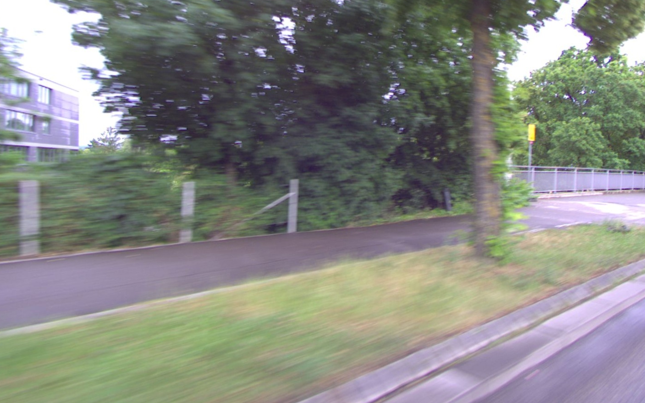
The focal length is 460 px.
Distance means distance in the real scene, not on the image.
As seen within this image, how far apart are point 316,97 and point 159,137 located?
3.94 metres

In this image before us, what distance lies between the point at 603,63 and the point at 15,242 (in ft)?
139

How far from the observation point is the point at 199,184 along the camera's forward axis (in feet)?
28.1

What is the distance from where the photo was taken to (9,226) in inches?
267

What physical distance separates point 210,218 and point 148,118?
3.50m

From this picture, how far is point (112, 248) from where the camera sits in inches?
291

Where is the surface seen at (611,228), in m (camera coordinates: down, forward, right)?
(0.59, 10.62, 6.59)

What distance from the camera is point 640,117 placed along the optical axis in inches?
1263

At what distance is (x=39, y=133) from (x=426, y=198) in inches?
2161

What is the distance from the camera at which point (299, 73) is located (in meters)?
9.66

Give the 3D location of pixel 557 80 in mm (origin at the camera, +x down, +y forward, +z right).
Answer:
(-8770, 34166, 17629)

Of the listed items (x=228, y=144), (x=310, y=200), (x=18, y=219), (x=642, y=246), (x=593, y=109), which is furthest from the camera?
(x=593, y=109)

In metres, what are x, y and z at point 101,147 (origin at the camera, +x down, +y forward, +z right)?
(-0.93, 7.97, -3.93)

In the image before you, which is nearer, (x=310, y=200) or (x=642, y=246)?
(x=642, y=246)

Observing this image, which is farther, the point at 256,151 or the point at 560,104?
the point at 560,104

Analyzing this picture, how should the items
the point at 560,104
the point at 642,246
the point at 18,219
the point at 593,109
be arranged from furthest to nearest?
the point at 560,104, the point at 593,109, the point at 642,246, the point at 18,219

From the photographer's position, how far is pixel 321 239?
8308mm

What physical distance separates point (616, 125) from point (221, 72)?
32.0m

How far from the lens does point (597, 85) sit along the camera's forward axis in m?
32.2

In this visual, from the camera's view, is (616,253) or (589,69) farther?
(589,69)

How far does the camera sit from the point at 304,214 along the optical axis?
10.6 meters

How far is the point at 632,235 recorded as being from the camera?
978 centimetres

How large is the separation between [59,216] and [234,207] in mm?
3073
